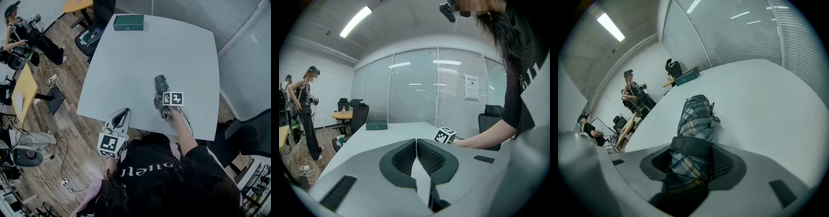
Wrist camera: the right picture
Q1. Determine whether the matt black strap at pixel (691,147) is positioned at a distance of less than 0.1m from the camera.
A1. yes

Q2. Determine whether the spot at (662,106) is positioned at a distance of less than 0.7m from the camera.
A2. yes

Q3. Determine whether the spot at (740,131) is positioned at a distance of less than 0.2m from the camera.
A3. yes

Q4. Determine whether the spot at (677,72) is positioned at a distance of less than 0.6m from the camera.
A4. no

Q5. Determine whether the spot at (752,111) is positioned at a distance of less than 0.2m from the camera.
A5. yes

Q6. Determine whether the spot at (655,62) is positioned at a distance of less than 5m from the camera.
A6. yes

